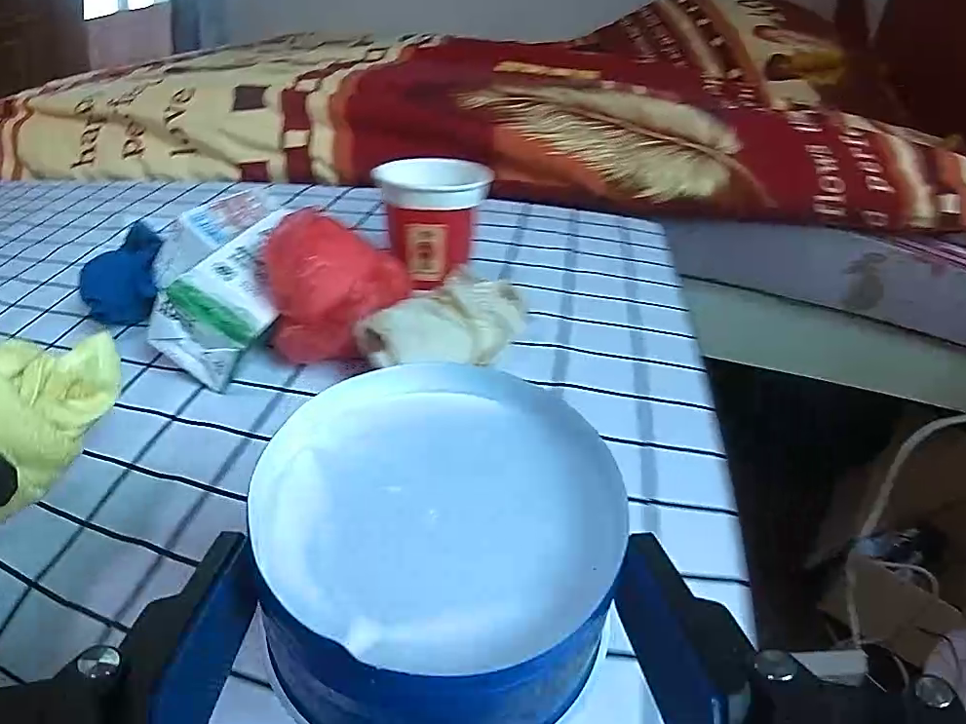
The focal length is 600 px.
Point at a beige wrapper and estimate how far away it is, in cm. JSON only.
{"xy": [447, 323], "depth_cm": 29.4}
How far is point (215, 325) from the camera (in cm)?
28.2
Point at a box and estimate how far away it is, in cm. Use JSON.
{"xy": [906, 590], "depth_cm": 54.9}
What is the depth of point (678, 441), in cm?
27.1
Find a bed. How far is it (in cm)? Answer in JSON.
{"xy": [525, 123], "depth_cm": 57.0}
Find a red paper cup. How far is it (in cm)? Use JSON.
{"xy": [433, 220], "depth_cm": 35.1}
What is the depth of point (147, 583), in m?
0.199
